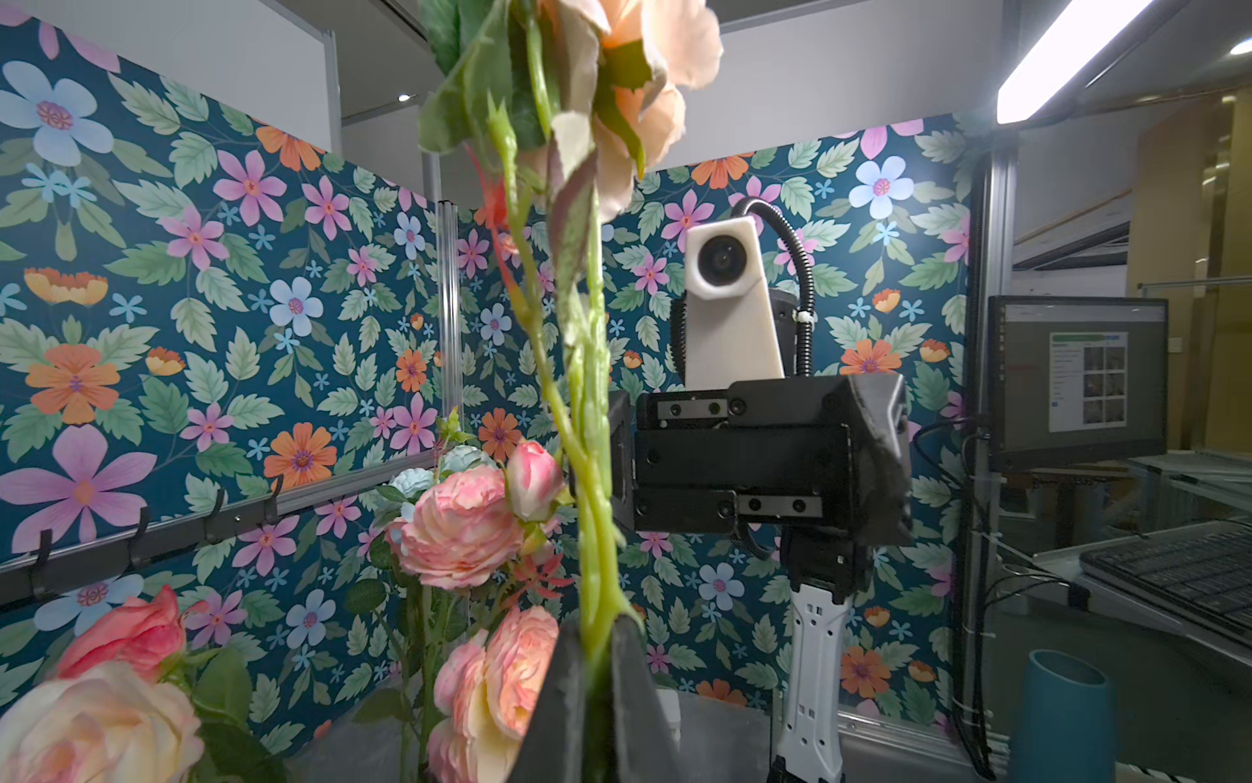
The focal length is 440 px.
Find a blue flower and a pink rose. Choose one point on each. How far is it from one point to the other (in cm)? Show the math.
Blue flower: at (128, 308), depth ~ 53.1 cm
Pink rose: at (454, 536), depth ~ 20.2 cm
Offset in the image plane ~ 53.7 cm
Depth offset = 53.1 - 20.2 = 32.9 cm
Distance = sqrt(offset in the image plane**2 + depth offset**2) = sqrt(53.7**2 + 32.9**2) = 63.0 cm
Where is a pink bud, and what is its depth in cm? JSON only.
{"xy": [541, 485], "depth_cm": 18.5}
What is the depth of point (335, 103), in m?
0.896
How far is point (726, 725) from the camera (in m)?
0.783
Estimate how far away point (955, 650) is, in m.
0.719
